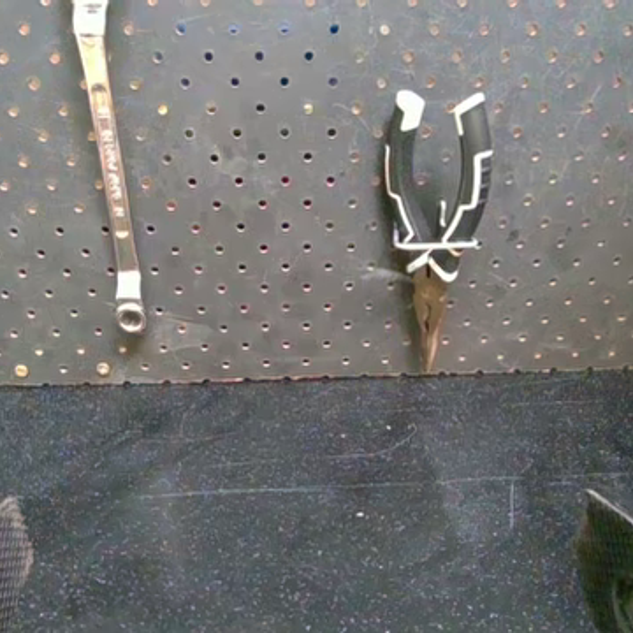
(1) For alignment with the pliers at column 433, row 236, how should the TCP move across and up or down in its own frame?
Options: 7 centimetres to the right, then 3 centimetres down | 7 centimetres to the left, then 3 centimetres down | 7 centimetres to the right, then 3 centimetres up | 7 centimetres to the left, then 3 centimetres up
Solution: 7 centimetres to the right, then 3 centimetres down
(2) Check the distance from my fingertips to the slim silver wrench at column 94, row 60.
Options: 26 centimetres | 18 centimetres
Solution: 26 centimetres
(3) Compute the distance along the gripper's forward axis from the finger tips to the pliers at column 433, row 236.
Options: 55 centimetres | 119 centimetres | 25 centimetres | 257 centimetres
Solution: 25 centimetres
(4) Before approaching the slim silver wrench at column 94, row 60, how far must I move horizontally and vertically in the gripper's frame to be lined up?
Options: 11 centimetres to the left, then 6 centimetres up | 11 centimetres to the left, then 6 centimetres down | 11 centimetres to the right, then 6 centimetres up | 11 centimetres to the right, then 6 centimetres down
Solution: 11 centimetres to the left, then 6 centimetres up
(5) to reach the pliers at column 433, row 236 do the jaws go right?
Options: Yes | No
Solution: Yes
